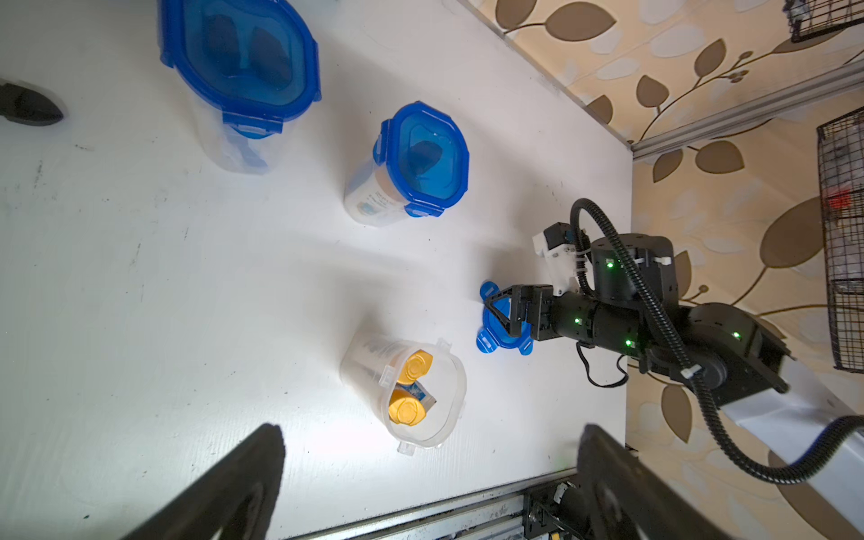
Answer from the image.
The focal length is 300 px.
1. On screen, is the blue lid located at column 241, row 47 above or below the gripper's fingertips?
Above
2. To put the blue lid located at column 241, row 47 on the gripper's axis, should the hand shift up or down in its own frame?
Up
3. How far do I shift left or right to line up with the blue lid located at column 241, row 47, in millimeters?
Left: 133 mm
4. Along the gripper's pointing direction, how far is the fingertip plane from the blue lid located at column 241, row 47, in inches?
7.6 in
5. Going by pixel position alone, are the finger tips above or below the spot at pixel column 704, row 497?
Above
